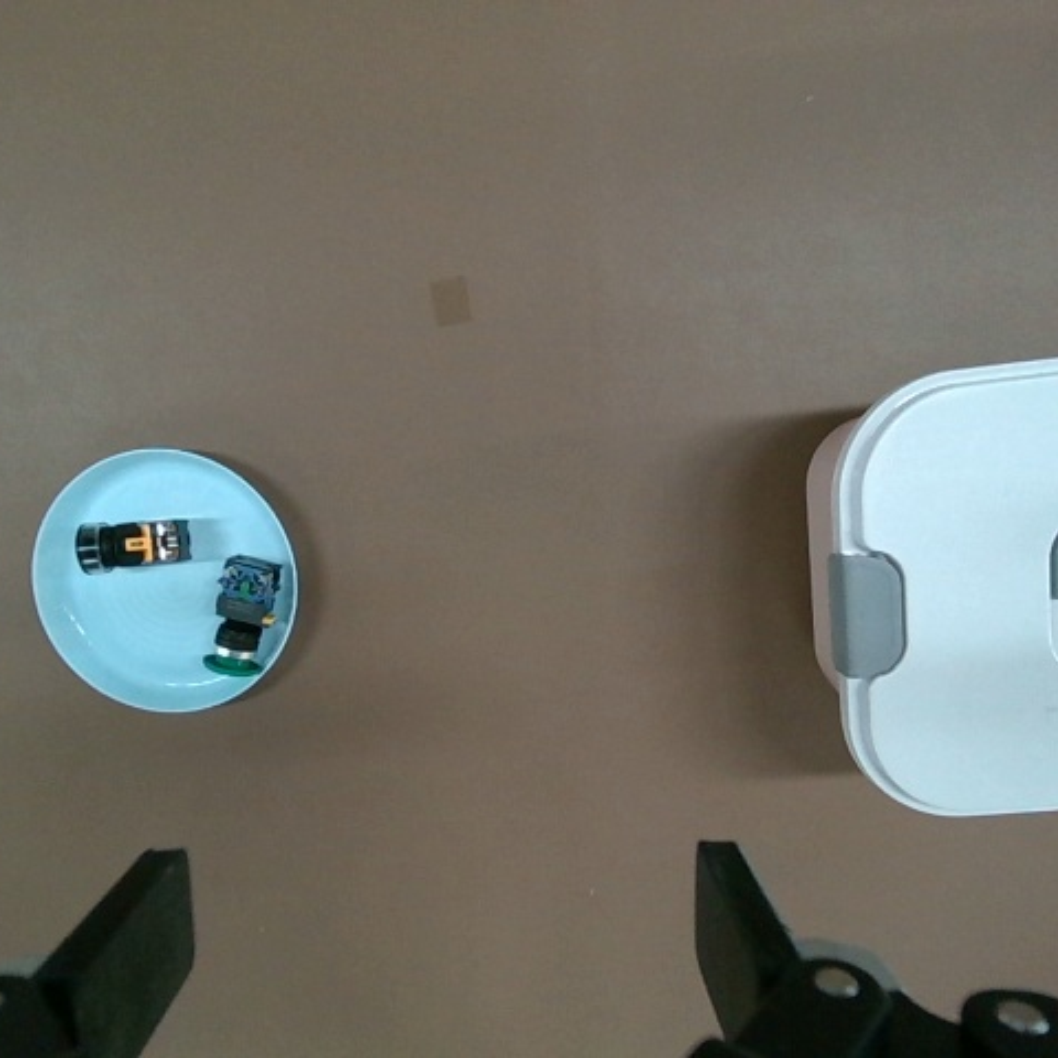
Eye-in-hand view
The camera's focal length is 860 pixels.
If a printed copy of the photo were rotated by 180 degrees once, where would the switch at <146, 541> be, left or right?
Right
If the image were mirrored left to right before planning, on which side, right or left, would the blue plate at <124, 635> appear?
Right
